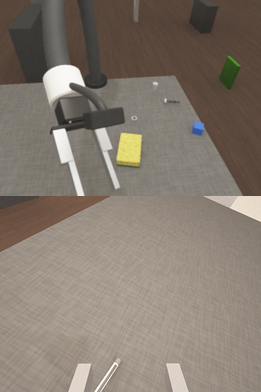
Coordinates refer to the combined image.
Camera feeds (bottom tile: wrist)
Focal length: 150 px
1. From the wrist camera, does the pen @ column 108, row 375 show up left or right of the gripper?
Left.
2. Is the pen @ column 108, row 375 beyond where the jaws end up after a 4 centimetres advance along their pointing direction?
Yes.
